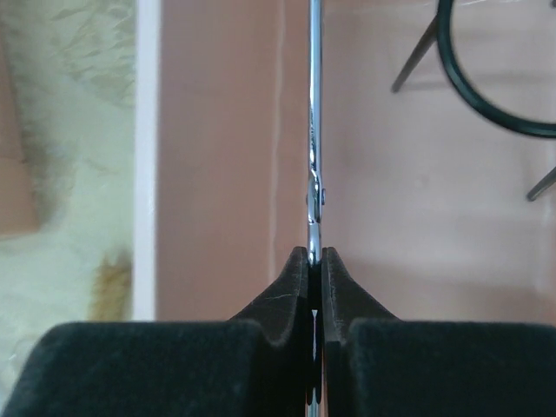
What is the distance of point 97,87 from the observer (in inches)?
13.50

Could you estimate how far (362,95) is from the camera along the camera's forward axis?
0.839 feet

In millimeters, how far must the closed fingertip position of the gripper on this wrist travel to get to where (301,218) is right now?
134

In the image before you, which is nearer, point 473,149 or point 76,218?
point 473,149

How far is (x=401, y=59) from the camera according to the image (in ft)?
0.804

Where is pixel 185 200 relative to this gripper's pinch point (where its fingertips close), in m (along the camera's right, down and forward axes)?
(-0.054, -0.021, 0.018)

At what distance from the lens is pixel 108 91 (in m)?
0.339

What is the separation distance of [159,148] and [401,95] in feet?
0.554

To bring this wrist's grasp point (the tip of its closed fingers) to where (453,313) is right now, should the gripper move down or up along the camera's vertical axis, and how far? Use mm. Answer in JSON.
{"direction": "down", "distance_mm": 53}

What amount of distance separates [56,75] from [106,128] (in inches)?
2.84

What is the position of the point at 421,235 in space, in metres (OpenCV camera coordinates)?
(0.097, 0.019, 0.247)

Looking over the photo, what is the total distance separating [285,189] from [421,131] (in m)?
0.099

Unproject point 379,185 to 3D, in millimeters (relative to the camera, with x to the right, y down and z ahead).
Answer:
(70, -16, 255)

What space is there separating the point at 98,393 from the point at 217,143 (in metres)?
0.161

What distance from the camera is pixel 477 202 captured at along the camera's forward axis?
23.3 centimetres

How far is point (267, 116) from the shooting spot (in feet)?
0.757

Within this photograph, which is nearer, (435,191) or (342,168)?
(435,191)

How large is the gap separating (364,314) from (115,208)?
308 mm

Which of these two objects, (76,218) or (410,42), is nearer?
(410,42)

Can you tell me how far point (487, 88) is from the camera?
22.7 cm

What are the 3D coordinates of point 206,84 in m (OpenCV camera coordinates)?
(-0.032, -0.055, 0.174)

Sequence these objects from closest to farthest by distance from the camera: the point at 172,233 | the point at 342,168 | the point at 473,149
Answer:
1. the point at 172,233
2. the point at 473,149
3. the point at 342,168

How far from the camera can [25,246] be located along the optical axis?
384 millimetres

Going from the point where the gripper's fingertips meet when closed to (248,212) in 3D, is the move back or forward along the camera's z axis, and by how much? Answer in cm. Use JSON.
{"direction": "forward", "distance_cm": 7.0}

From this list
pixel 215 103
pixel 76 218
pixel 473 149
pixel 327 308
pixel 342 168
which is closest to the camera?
pixel 327 308

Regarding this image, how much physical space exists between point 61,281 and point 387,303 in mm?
298

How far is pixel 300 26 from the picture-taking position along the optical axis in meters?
0.250
